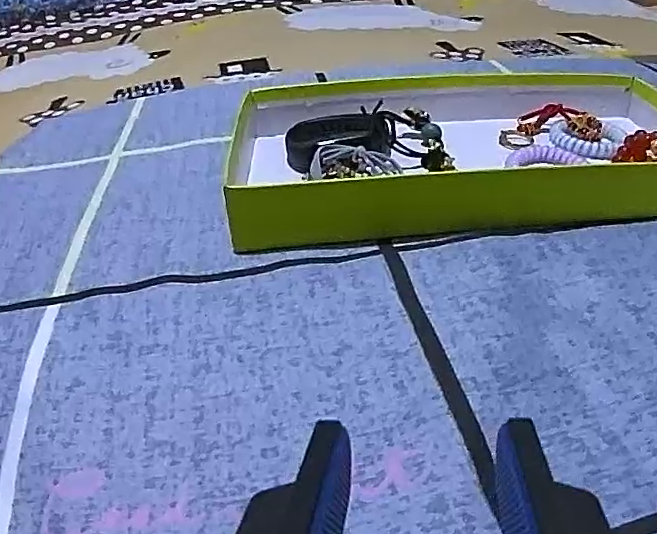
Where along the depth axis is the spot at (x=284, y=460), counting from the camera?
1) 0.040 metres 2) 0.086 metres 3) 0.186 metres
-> 3)
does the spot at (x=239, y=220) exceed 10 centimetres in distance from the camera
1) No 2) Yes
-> 2)
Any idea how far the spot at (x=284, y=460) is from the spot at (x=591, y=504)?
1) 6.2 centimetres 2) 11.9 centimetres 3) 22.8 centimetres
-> 2)
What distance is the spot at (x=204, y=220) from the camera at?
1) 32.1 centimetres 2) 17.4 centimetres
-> 1)
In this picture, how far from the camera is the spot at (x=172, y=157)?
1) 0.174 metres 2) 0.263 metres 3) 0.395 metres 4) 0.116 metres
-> 3)
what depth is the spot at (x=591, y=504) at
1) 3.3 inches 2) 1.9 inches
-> 1)
